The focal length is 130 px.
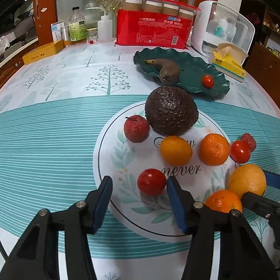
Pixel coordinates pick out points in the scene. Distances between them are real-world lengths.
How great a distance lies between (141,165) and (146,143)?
2.9cm

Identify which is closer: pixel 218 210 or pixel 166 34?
pixel 218 210

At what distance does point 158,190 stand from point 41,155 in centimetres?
15.3

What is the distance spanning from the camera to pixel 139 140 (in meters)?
0.16

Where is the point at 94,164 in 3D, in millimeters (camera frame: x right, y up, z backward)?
(-52, -28, -143)

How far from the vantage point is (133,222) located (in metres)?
0.11

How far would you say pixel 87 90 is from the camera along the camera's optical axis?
0.718 feet

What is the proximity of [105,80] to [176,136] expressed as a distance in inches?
7.40

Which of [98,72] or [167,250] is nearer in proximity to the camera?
[167,250]

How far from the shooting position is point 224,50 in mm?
305

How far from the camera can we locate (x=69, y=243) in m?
0.04

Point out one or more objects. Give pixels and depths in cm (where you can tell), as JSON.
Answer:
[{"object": "red package", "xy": [153, 28]}, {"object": "small tomato", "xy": [151, 181], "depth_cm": 11.5}, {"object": "small yellow-orange citrus", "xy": [176, 150], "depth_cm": 13.2}, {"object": "yellow flat box", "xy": [43, 51], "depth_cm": 33.7}, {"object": "yellow tissue box", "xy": [227, 61], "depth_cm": 31.4}, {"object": "white cabinet box", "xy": [222, 29]}]

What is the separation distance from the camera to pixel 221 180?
143 millimetres

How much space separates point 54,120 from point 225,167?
262mm

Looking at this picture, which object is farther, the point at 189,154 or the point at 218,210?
the point at 189,154

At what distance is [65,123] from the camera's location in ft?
0.57

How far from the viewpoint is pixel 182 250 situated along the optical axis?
0.312 ft

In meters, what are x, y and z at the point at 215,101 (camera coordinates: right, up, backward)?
(0.159, 0.083, -0.237)
